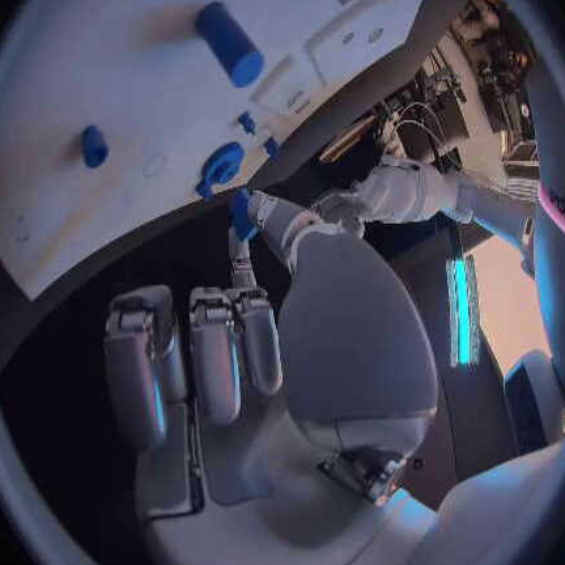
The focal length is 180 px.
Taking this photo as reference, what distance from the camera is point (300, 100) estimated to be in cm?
17.5

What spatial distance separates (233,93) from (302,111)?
0.151m

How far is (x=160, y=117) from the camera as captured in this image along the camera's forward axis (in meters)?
0.080

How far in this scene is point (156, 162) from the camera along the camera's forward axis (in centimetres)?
11.6

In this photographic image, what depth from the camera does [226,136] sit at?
0.165 meters

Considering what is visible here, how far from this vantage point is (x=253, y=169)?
32.3 cm

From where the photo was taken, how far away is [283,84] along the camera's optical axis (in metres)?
0.130

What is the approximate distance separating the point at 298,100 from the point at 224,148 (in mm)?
106

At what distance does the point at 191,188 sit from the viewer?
207 mm

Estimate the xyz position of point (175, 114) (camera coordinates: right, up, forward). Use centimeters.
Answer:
(-7.7, 9.5, 8.9)

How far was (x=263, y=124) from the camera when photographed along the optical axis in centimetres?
19.4

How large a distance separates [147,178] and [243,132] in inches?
4.77

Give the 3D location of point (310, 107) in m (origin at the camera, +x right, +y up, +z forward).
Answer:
(0.044, 0.220, 0.221)

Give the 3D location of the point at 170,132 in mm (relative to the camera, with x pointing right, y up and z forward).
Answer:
(-88, 92, 101)

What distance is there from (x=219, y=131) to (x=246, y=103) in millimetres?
36

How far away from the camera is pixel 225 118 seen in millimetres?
135
